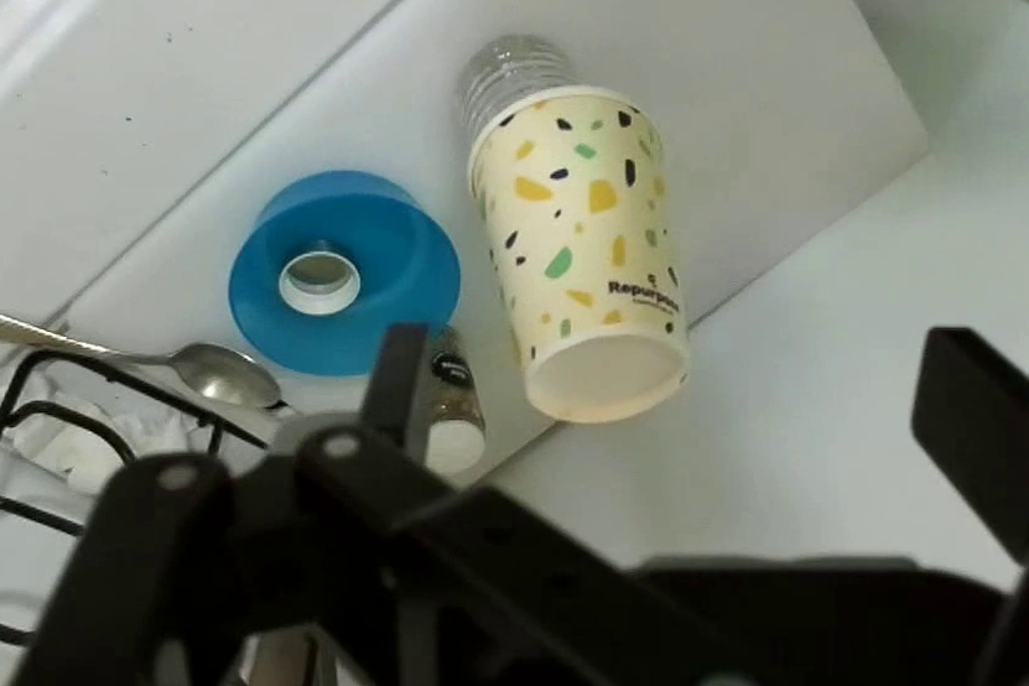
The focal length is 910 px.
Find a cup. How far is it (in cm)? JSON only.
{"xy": [586, 243], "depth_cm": 33.0}
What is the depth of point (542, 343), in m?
0.320
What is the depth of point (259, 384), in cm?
55.8
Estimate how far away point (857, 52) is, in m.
0.529
